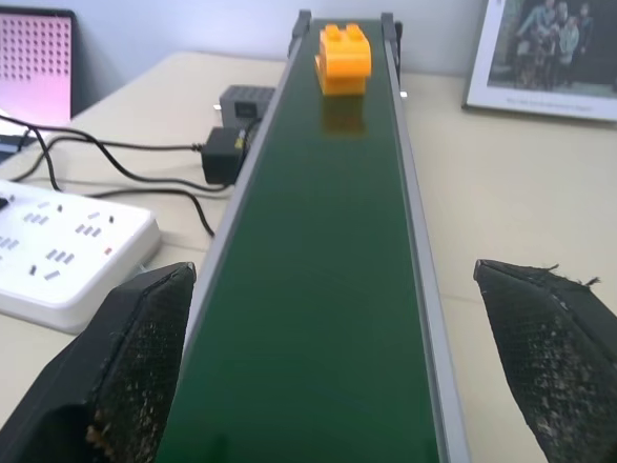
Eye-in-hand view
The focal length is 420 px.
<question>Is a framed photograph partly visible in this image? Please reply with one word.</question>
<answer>Yes</answer>
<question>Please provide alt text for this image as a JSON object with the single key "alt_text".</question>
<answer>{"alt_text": "View between two dark gripper fingers along a green belt on a tabletop, with a small toy brick at the far end."}</answer>
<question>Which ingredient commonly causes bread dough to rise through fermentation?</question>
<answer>Yeast</answer>
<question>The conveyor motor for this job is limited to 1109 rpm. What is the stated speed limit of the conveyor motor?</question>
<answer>The conveyor motor is limited to 1109 rpm.</answer>
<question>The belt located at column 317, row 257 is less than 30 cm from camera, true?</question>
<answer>Yes.</answer>
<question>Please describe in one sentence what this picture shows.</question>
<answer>The picture shows a long, dark green conveyor-like surface with pale grey edges on a light tabletop, with a toy brick at its far end, dark gripper fingers in the foreground, and cables, a white power strip and a framed photograph nearby.</answer>
